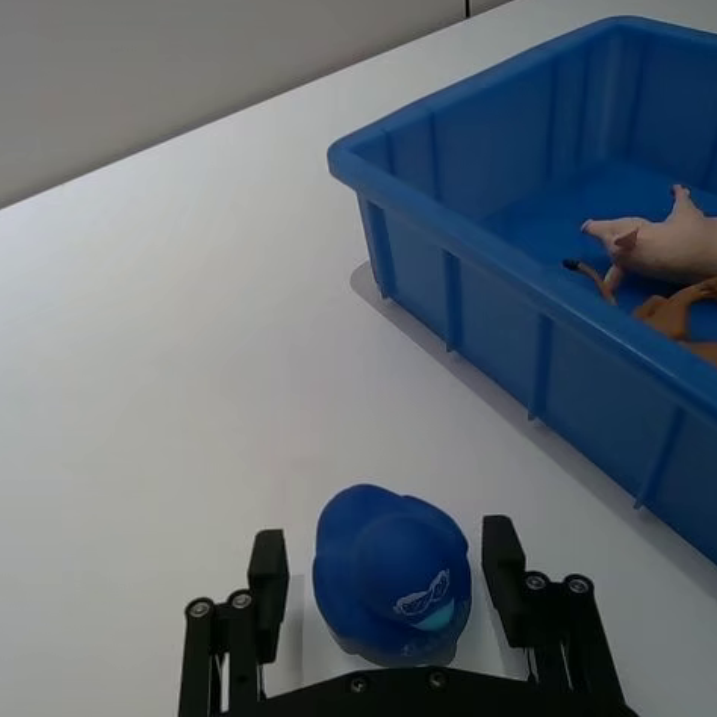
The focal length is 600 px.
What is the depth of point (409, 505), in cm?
17.3
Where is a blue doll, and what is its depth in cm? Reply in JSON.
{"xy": [392, 577], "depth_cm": 14.3}
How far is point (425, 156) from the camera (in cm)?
25.8
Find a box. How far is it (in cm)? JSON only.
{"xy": [490, 158], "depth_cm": 28.1}
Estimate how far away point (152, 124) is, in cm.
43.9
